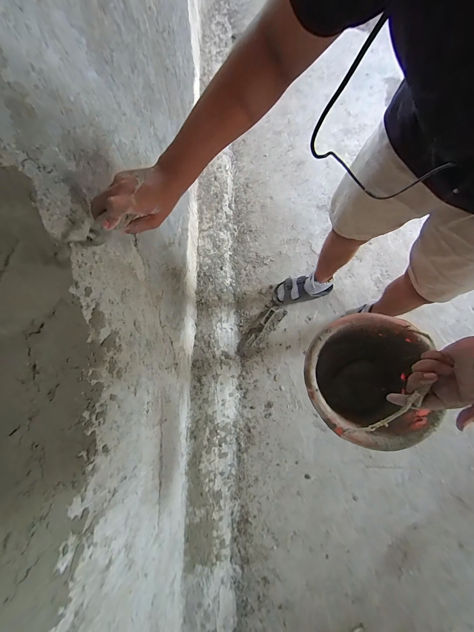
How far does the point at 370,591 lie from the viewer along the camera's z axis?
2.977 feet

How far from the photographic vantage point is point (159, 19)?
0.807 meters

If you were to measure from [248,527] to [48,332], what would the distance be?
1085 mm

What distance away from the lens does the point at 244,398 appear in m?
1.145

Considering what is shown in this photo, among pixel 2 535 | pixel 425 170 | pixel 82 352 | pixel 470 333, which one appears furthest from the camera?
pixel 470 333

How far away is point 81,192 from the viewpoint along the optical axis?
16.54 inches

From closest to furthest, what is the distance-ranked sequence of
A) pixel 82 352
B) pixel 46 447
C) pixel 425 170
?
pixel 46 447 → pixel 82 352 → pixel 425 170

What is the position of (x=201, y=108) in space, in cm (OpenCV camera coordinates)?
(-5.3, -30.9, 39.2)

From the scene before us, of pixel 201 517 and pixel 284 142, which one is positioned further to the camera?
pixel 284 142

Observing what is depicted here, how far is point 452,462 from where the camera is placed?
1.009m

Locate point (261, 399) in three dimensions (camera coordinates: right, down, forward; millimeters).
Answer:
(106, 365, 1143)

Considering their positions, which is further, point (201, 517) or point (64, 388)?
point (201, 517)

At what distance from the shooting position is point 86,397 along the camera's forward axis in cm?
42.9

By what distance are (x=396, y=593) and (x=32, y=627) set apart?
1.167 metres

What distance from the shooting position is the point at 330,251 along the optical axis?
97.9cm

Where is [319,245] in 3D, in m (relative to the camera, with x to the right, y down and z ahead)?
(0.402, -0.341, 1.277)

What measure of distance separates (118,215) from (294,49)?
0.322 meters

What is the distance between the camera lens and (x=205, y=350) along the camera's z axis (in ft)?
3.802

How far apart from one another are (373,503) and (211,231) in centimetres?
132.5

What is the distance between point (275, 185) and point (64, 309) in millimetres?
1285

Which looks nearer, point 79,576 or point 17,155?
point 17,155

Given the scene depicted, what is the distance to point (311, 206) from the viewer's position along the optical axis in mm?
1336

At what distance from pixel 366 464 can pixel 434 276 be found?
77.8 centimetres
